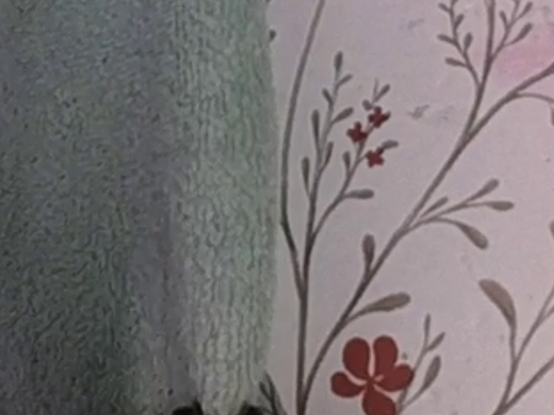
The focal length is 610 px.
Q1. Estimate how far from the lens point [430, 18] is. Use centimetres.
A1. Somewhere near 12.4 centimetres.

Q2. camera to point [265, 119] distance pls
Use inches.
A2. Approximately 4.9 inches.

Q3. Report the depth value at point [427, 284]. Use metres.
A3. It's about 0.112 metres away.

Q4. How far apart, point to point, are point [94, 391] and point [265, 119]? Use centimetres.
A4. Around 6.5 centimetres, point to point.

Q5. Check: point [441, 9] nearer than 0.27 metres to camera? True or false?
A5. True

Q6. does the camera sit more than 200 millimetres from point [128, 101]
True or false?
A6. False

